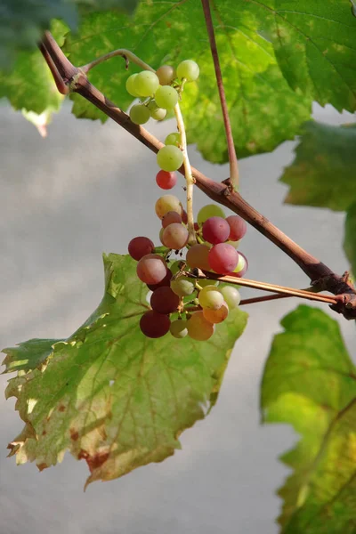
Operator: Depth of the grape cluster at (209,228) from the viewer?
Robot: 450 mm
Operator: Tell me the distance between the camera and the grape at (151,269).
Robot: 449 mm
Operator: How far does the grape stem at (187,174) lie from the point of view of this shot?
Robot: 463 mm
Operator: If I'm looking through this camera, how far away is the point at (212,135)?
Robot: 612 mm
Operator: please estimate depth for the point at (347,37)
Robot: 529 mm
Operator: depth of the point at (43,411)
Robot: 534 mm
